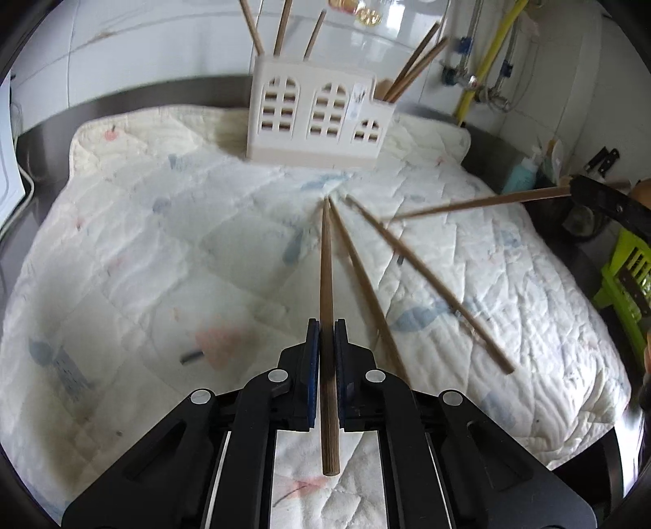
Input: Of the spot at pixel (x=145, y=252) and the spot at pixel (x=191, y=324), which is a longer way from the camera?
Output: The spot at pixel (x=145, y=252)
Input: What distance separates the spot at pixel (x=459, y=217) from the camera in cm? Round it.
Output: 31 centimeters
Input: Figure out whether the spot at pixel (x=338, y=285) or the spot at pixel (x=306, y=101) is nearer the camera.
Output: The spot at pixel (x=338, y=285)
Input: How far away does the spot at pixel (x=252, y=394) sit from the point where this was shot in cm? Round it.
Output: 7 centimeters
